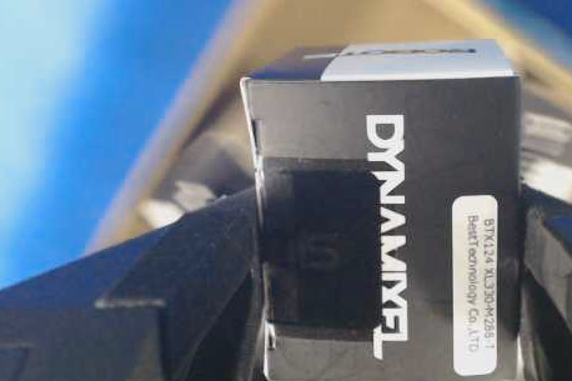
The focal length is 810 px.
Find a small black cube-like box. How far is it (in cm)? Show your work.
Pixel: (385, 144)
Edge pixels: (260, 220), (518, 210)
Size in pixels = sqrt((518 - 260)^2 + (220 - 210)^2) = 258 px
Real size ≈ 4.4 cm
Depth = focal length * real size / size in pixels = 810 * 4.4 / 258 = 13.8 cm
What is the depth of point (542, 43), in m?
0.318
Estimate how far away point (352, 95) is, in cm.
13.2
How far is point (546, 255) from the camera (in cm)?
11.5
